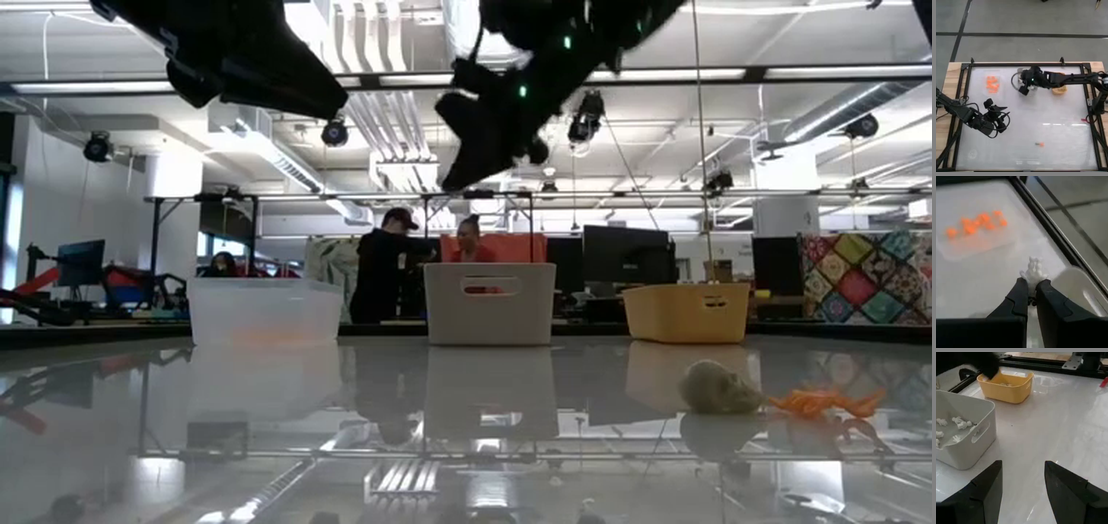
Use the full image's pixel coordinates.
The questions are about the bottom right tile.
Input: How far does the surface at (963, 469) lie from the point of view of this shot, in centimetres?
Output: 32.3
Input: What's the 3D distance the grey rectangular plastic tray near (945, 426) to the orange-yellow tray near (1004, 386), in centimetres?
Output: 18.6
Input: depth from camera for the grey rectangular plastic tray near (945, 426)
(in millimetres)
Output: 415
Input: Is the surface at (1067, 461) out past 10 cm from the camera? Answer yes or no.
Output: yes
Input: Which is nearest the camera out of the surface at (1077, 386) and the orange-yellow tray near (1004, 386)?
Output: orange-yellow tray near (1004, 386)
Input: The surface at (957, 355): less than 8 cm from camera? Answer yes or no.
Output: no
